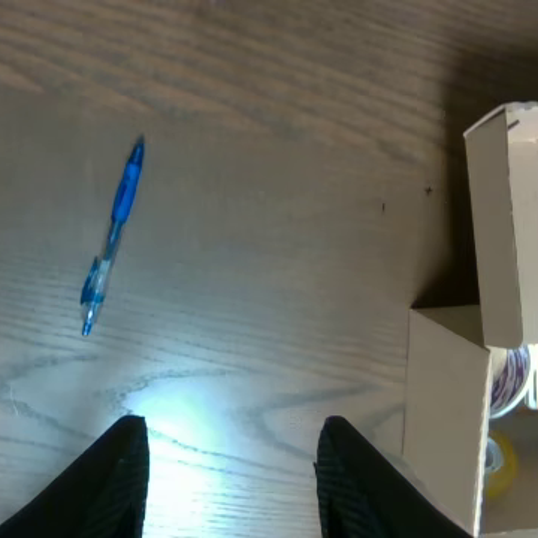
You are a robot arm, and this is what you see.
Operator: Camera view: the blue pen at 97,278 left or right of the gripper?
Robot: left
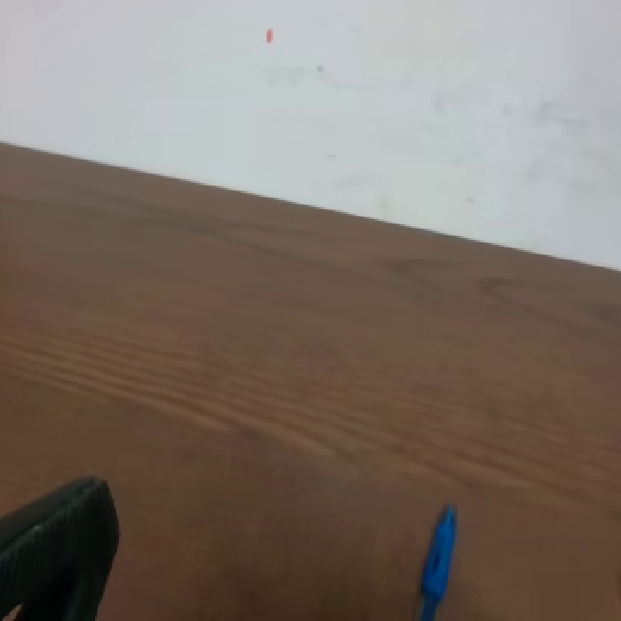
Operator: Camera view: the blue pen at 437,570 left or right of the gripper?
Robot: right
